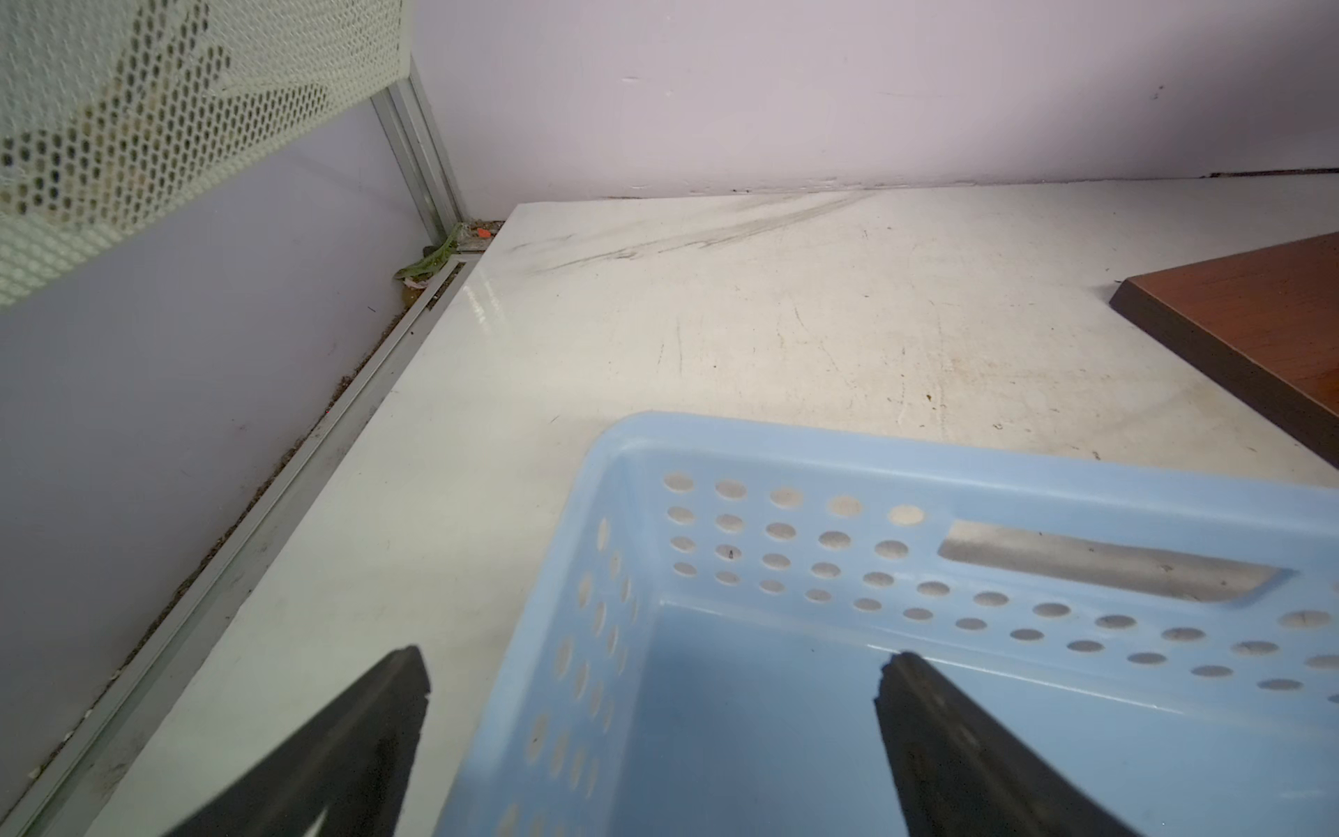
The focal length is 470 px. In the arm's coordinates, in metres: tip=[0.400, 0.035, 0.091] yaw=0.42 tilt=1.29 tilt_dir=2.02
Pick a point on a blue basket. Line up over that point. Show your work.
Blue basket: at (746, 565)
Where the gripper would land: (684, 771)
Error right in the image ≈ 0.026 m
Error up in the image ≈ 0.050 m
Image right, in the arm's axes = (cos(yaw), sin(yaw)) = (cos(0.42), sin(0.42)) = (0.913, 0.408)
Image up, in the arm's axes = (-sin(yaw), cos(yaw)) = (-0.408, 0.913)
Move = error right × image right + error up × image up = 0.026 × (0.913, 0.408) + 0.050 × (-0.408, 0.913) = (0.003, 0.056) m
Target = tip + move = (0.400, 0.035) + (0.003, 0.056) = (0.403, 0.091) m
Distance to move = √(0.003² + 0.056²) = 0.056 m
Lined up already (within 0.02 m)? 0.056 ≥ 0.02, so no
